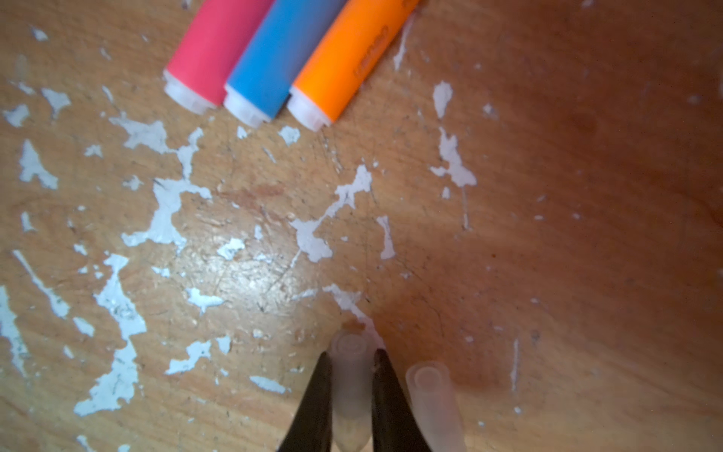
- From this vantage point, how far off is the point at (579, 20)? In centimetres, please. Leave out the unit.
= 7.7
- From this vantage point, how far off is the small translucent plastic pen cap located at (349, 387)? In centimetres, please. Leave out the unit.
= 8.6
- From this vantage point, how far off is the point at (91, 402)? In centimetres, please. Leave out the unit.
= 10.5
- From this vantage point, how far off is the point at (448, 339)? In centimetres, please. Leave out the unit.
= 9.5
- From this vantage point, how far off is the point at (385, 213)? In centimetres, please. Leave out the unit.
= 8.8
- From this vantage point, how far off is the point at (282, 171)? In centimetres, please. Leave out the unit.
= 8.7
